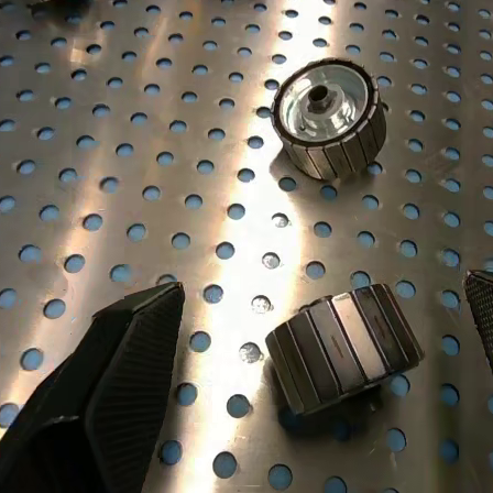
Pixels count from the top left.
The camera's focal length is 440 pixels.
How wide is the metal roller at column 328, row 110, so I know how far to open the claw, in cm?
3.5cm

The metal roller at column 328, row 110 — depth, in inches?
5.7in

